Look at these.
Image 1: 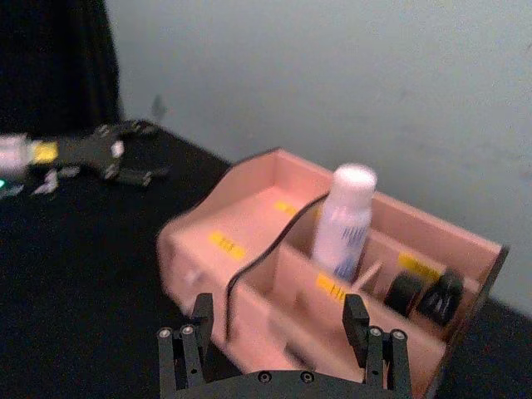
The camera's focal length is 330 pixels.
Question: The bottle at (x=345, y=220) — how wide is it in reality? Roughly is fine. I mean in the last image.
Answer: 4 centimeters

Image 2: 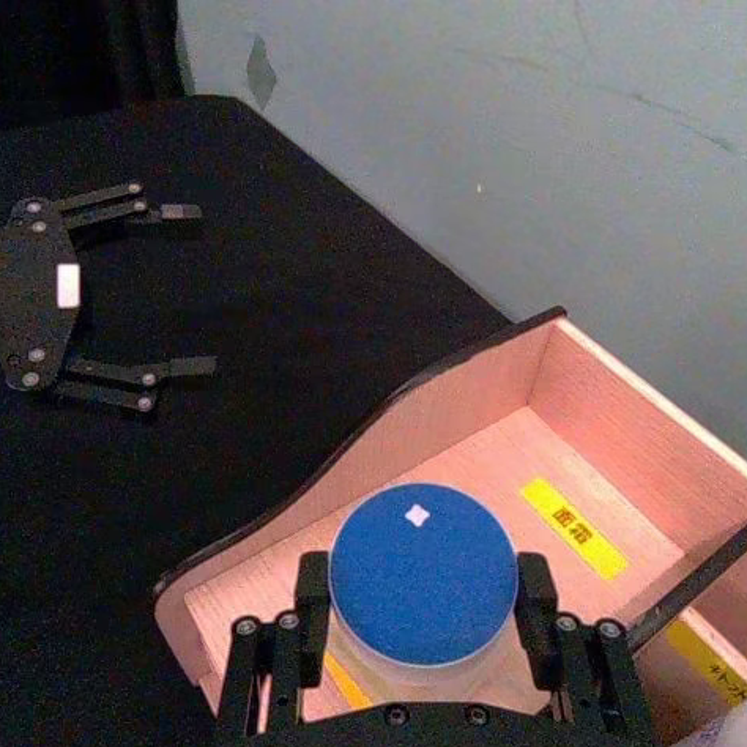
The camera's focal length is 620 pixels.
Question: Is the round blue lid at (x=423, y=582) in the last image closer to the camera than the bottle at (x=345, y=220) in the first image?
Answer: yep

